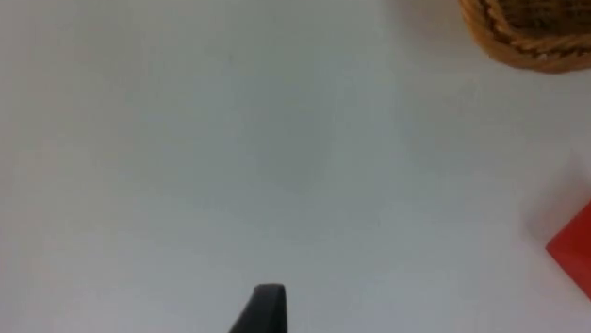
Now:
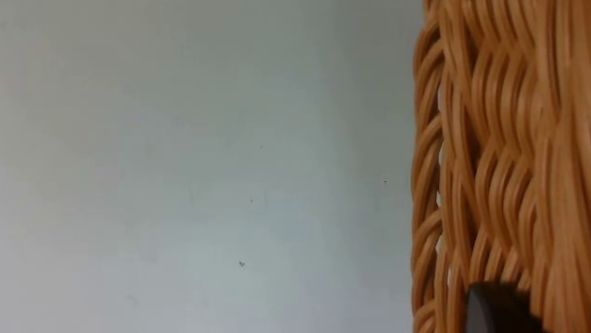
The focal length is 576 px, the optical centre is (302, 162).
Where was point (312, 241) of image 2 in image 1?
out of view
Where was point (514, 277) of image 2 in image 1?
moved
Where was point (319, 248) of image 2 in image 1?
out of view
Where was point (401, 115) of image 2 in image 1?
out of view
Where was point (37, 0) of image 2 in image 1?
out of view
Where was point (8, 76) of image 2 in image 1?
out of view
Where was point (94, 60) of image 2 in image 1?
out of view
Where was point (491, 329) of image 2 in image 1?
on the gripper
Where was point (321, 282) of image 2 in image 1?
out of view
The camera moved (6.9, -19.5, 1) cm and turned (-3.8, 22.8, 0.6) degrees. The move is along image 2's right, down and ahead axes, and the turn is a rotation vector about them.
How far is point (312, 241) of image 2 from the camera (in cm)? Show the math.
Same point in image 1: out of view, so can't triangulate
Estimated depth ≈ 37.6 cm
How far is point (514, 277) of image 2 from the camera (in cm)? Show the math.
Same point in image 1: it moved, so can't triangulate
Estimated depth ≈ 12.5 cm
